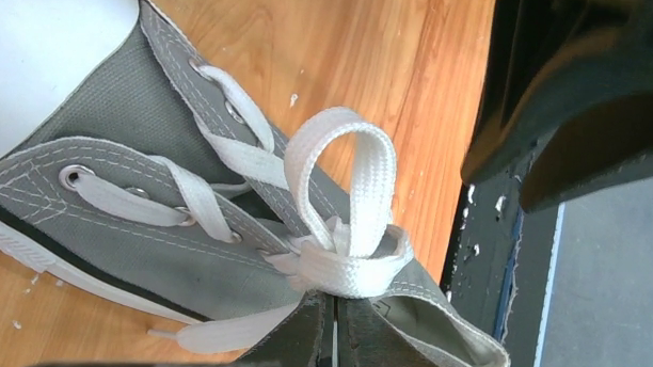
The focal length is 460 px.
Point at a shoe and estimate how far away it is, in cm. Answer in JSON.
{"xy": [95, 148], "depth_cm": 12.8}
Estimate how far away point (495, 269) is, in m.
0.333
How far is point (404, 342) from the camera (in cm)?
9.0
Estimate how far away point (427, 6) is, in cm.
29.0
